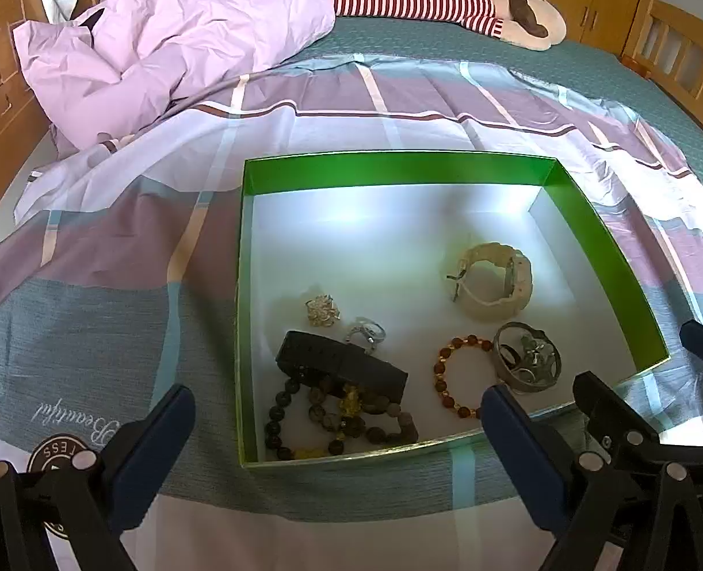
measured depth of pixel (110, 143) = 32.8cm
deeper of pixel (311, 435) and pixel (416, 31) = Pixel (416, 31)
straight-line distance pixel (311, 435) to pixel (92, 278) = 23.3cm
